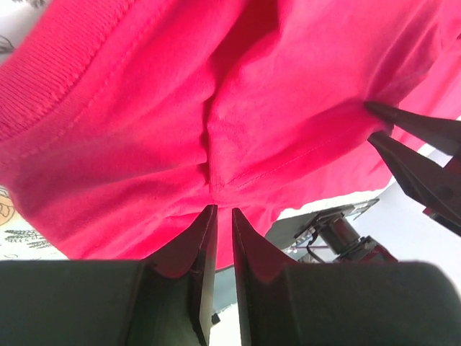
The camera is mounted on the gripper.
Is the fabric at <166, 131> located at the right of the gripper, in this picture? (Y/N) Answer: N
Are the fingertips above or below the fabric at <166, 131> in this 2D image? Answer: below
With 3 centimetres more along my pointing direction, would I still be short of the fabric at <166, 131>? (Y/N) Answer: N
